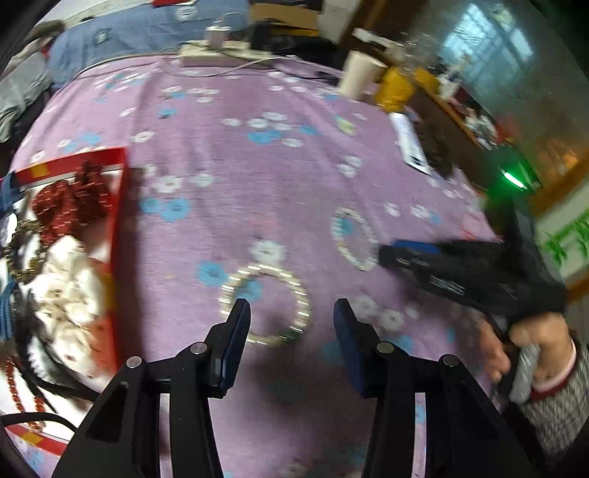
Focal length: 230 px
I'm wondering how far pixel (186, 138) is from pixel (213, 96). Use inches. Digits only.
4.5
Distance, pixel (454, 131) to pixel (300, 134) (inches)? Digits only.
23.0
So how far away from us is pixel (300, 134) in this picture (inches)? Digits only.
11.1
